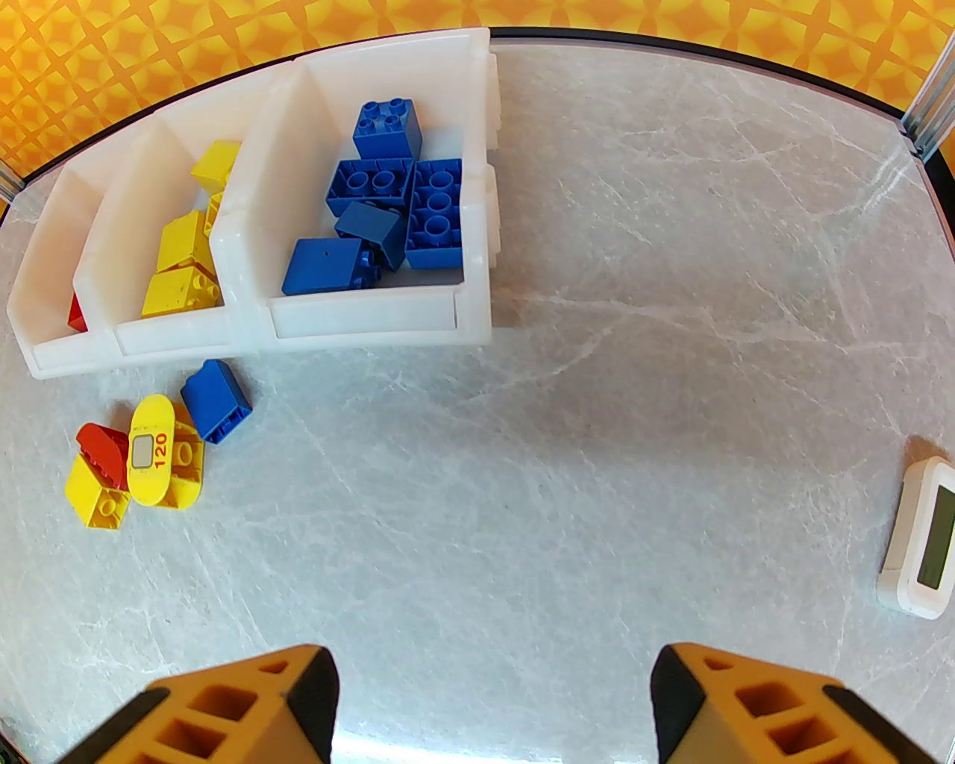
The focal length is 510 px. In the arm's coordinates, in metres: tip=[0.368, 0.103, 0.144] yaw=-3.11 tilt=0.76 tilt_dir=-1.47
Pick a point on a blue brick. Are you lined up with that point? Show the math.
Blue brick: at (386, 128)
Spot straight below the gripper: (507, 596)
Gap right in the image ~ -0.060 m
Gap up in the image ~ 0.244 m
Image right, in the arm's axes = (cos(yaw), sin(yaw)) = (cos(-3.11), sin(-3.11)) = (-1.000, -0.032)
Image up, in the arm's axes = (-sin(yaw), cos(yaw)) = (0.032, -1.000)
Move = gap right * image right + gap up * image up = -0.060 * (-1.000, -0.032) + 0.244 * (0.032, -1.000) = (0.068, -0.242) m
Goal = tip + move = (0.368, 0.103) + (0.068, -0.242) = (0.436, -0.139) m
Distance to move = sqrt(0.068**2 + (-0.242)**2) = 0.251 m
Lined up (within 0.02 m)? 0.251 >= 0.02, so no
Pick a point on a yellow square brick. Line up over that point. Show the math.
Yellow square brick: at (183, 245)
Spot straight below the gripper: (507, 596)
Gap right in the image ~ -0.195 m
Gap up in the image ~ 0.194 m
Image right, in the arm's axes = (cos(yaw), sin(yaw)) = (cos(-3.11), sin(-3.11)) = (-1.000, -0.032)
Image up, in the arm's axes = (-sin(yaw), cos(yaw)) = (0.032, -1.000)
Move = gap right * image right + gap up * image up = -0.195 * (-1.000, -0.032) + 0.194 * (0.032, -1.000) = (0.201, -0.188) m
Goal = tip + move = (0.368, 0.103) + (0.201, -0.188) = (0.569, -0.085) m
Distance to move = sqrt(0.201**2 + (-0.188)**2) = 0.275 m
Lined up before moving (within 0.02 m)? 0.275 >= 0.02, so no
